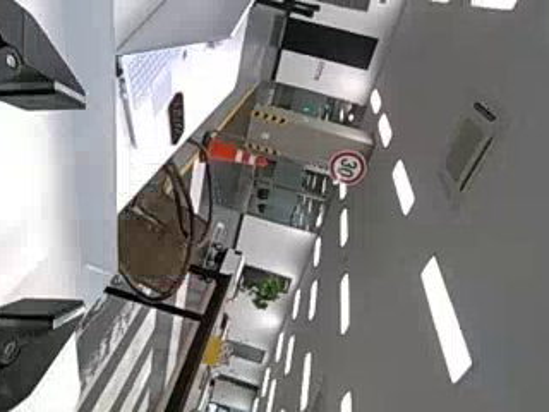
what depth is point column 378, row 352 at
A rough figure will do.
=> 4.7 m
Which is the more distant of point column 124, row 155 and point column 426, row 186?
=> point column 426, row 186
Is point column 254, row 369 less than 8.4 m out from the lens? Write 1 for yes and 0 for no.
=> 0
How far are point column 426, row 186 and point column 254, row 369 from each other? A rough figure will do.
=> 8.2 m
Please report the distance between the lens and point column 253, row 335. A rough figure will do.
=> 10.9 m
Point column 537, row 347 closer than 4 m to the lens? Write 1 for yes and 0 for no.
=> 1
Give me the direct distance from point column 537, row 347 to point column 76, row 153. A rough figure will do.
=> 2.8 m
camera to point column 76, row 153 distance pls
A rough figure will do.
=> 0.4 m
